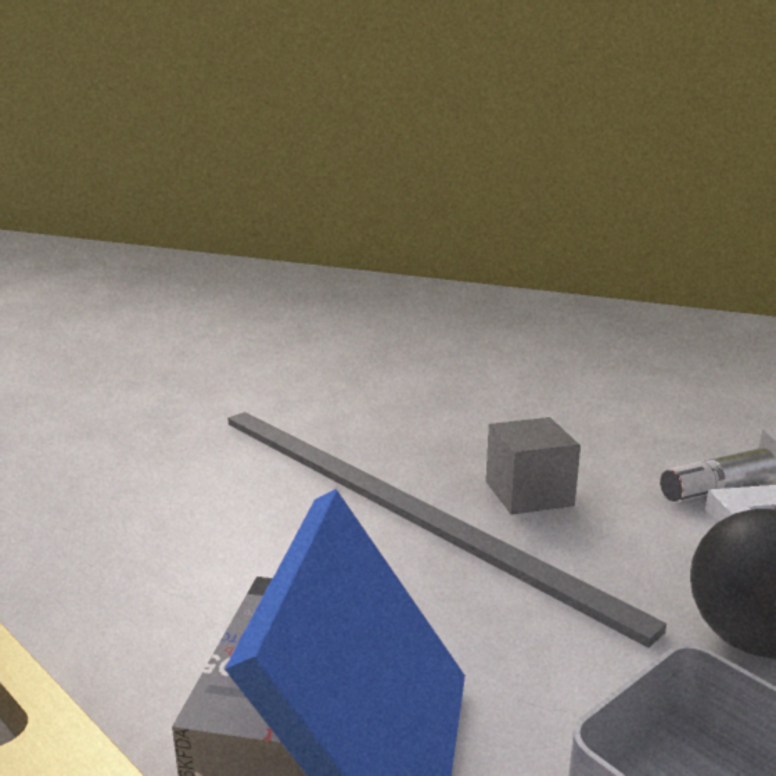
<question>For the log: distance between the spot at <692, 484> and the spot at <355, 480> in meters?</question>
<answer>0.176</answer>
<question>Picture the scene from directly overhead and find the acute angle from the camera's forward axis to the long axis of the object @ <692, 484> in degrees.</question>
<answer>67</answer>
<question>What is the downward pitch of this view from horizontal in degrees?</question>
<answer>22</answer>
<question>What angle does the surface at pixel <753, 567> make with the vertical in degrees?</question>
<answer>40</answer>
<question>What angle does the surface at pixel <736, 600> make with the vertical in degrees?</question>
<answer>12</answer>
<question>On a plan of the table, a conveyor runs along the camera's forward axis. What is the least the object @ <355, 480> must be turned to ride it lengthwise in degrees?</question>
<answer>44</answer>
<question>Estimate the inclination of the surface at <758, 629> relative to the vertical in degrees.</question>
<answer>7</answer>
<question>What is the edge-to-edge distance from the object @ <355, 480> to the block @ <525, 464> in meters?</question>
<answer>0.028</answer>
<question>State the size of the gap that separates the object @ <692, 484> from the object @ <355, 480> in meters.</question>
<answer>0.096</answer>
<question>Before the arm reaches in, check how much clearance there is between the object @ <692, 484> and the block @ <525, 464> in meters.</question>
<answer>0.049</answer>
